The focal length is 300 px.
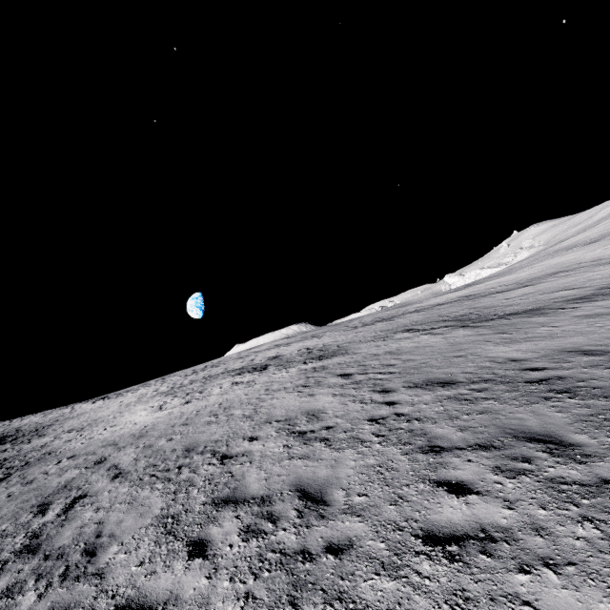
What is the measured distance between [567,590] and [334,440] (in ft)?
15.9

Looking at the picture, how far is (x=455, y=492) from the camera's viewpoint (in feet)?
14.9

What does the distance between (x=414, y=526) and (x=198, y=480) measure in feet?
17.0

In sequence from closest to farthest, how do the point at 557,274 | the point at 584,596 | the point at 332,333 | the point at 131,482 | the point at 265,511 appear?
1. the point at 584,596
2. the point at 265,511
3. the point at 131,482
4. the point at 557,274
5. the point at 332,333

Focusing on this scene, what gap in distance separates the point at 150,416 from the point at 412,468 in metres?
18.1

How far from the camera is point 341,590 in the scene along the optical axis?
3473mm

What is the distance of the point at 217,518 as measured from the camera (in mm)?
5461

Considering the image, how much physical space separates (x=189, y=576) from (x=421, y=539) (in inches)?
128

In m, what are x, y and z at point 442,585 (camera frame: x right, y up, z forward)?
(1.46, -2.97, 3.23)

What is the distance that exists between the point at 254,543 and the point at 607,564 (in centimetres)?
420

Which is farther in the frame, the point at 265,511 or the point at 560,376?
the point at 560,376

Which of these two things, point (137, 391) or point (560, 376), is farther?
point (137, 391)

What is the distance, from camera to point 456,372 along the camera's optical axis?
10062 mm

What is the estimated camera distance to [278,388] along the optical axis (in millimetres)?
14719

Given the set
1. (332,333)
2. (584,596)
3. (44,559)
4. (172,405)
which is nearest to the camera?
(584,596)

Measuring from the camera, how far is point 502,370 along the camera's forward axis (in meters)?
9.16

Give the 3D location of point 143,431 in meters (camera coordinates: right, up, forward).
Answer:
(-7.85, -6.13, 14.81)

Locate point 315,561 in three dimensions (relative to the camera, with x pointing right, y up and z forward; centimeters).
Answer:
(14, -334, 396)

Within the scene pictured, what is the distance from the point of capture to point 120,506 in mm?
7020

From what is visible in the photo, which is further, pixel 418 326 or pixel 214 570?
pixel 418 326

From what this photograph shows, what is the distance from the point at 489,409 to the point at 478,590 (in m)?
4.50

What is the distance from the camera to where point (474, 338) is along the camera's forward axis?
1419cm

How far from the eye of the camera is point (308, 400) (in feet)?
36.8
